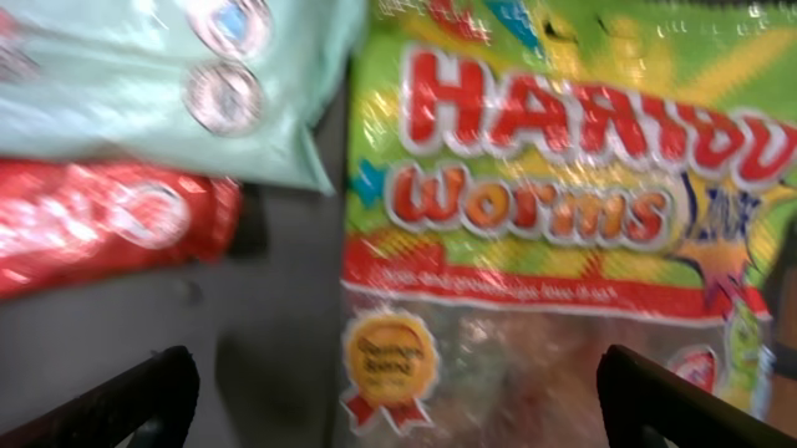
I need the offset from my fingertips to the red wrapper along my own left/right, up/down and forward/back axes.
Left: 2.5 inches, up: 1.4 inches, forward: 0.3 inches
